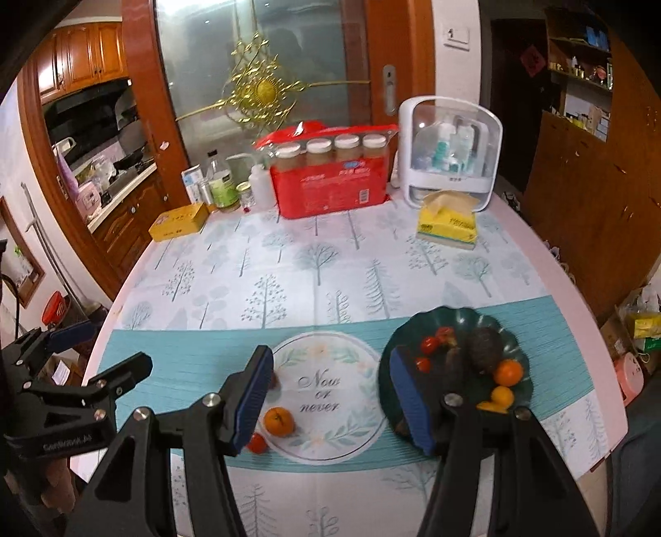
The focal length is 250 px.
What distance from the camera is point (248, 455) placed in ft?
0.868

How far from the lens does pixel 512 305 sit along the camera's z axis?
0.385m

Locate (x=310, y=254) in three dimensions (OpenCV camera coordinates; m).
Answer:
(-0.044, -0.062, 0.522)

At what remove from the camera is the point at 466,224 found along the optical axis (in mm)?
470

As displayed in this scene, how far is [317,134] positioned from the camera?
480mm

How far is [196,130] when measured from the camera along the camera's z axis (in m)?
0.592

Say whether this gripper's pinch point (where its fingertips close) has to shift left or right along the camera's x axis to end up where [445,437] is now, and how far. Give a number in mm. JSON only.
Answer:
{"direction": "right", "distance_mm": 35}

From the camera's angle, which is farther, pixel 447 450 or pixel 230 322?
pixel 230 322

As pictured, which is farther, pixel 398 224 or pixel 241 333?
pixel 398 224

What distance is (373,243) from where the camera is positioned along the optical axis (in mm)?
530

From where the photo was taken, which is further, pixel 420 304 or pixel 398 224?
pixel 398 224

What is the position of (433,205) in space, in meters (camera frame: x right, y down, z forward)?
(0.217, -0.167, 0.489)

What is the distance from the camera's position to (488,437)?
6.2 cm

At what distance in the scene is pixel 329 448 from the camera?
10.61 inches

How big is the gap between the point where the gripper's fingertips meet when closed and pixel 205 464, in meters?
0.089

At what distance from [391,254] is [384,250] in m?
0.020

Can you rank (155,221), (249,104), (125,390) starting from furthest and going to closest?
(155,221) > (249,104) > (125,390)

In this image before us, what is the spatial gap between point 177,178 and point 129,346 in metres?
0.574

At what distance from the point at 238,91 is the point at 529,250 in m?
0.890

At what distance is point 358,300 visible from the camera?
1.408 ft

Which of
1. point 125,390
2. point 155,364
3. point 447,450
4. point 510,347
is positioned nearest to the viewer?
point 447,450

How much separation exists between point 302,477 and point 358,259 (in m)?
0.396

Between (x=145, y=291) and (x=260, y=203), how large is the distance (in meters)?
0.393

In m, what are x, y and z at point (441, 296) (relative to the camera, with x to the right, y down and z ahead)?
(0.195, 0.022, 0.418)

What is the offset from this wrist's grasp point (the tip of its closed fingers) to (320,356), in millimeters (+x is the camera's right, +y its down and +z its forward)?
(-17, 70, 234)

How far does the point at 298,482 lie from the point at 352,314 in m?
0.270

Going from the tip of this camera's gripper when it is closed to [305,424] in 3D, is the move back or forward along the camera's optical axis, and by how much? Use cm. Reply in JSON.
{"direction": "forward", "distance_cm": 16.5}
